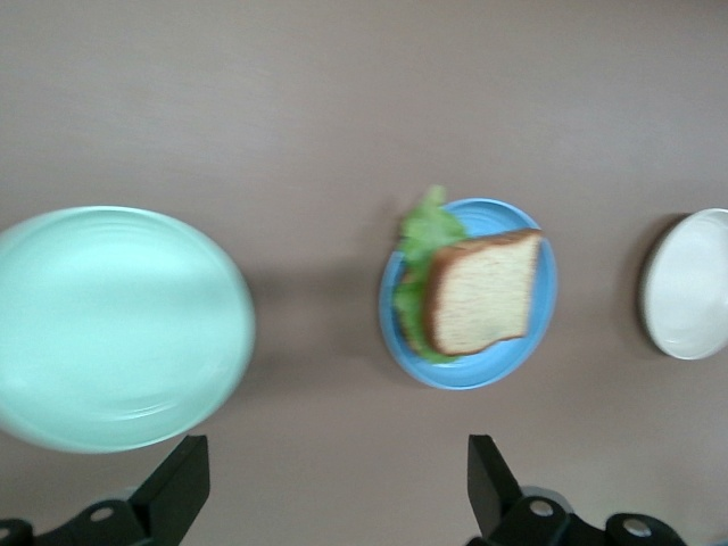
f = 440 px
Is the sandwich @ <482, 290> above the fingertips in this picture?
Yep.

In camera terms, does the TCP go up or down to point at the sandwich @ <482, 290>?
up

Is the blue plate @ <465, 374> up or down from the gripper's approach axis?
down

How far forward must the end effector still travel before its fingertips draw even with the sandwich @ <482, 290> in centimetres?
24.8

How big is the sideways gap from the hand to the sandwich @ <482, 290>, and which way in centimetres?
11.6 right

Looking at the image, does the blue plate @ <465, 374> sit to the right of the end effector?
Yep.

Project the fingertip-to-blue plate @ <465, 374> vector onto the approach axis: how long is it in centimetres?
30.7

